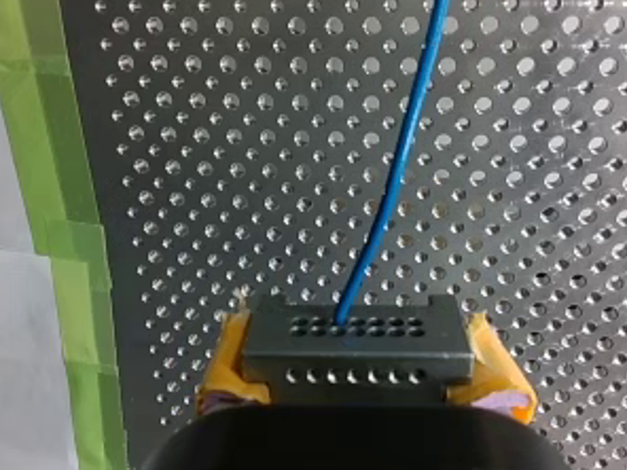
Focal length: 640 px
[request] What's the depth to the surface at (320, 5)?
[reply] Approximately 0.336 m
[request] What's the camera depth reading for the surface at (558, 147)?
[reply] Approximately 0.338 m
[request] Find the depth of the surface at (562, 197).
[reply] Approximately 0.347 m
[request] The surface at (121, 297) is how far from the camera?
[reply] Approximately 0.434 m
